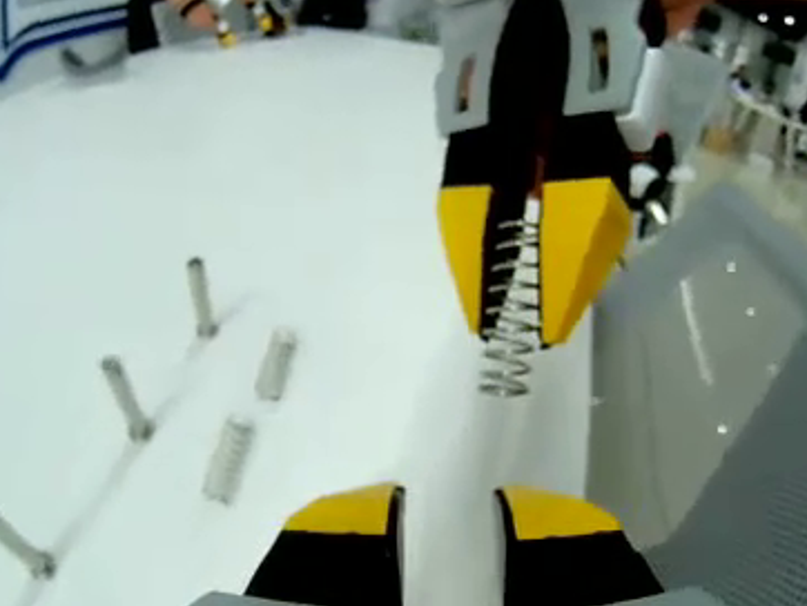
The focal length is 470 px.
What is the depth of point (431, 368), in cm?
31.0
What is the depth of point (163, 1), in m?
1.092
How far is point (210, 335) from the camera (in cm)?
29.3
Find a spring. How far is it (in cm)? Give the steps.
Location: (513, 297)
Edge pixels: (506, 398), (521, 222)
Apparent span = √((521 - 506)² + (398 - 222)²) = 177 px
Actual span ≈ 5.5 cm
Depth = focal length × actual span / apparent span = 470 × 5.5 / 177 = 14.6 cm
